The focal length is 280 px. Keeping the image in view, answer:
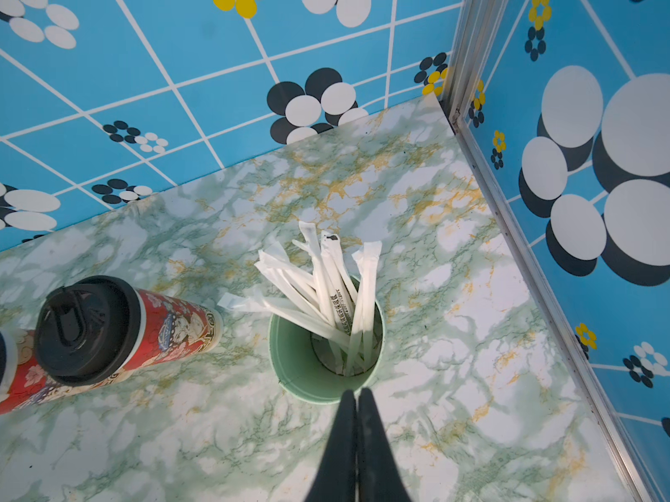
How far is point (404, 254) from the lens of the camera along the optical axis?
0.400 metres

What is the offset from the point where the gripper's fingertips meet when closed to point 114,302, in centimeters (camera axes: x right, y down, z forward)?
(-19.3, -0.8, 15.4)

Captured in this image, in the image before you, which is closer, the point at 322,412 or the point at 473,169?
the point at 322,412

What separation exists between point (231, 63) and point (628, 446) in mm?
642

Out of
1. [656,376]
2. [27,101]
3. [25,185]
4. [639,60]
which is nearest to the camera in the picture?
[639,60]

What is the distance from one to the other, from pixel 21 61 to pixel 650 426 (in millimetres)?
766

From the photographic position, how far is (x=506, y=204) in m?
0.418

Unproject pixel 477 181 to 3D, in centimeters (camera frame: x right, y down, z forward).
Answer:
(21.9, -10.0, 41.8)

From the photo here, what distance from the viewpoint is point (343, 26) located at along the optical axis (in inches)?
13.51

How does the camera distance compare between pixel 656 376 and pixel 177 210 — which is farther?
pixel 177 210

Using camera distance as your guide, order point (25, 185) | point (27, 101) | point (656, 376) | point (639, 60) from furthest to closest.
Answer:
point (25, 185), point (27, 101), point (656, 376), point (639, 60)

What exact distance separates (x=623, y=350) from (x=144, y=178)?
0.688 metres

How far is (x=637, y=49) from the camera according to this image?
21.2 centimetres

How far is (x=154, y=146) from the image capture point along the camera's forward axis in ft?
1.369

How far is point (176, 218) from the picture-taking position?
18.56 inches

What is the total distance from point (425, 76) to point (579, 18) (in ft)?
0.707

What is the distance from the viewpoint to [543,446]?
318 millimetres

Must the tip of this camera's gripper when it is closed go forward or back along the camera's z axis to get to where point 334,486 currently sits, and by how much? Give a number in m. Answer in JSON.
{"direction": "back", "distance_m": 0.037}

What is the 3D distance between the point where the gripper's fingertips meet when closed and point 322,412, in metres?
0.304

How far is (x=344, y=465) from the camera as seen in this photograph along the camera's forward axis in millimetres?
63

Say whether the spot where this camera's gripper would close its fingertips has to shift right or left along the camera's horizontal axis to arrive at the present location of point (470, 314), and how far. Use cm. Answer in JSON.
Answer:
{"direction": "right", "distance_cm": 17.6}

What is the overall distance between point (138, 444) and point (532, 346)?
1.717 feet

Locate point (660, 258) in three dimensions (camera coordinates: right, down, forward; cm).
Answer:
(29.6, 0.7, 24.0)

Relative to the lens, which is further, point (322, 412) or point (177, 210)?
point (177, 210)

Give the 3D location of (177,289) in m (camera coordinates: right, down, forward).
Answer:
(-0.236, 0.053, 0.437)

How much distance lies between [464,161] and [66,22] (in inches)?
19.18

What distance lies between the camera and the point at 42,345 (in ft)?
0.801
